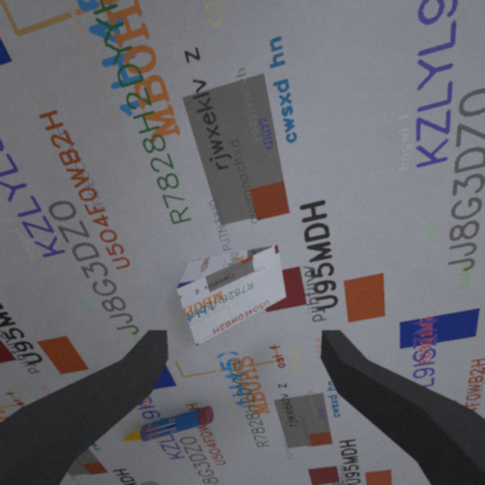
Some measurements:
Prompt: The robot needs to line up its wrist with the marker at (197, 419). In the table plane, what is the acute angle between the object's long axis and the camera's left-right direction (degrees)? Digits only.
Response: 25

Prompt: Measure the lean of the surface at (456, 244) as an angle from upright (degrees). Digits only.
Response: 90

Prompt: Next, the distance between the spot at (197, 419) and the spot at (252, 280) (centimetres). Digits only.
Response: 14.3

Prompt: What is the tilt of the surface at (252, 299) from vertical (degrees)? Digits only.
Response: 60

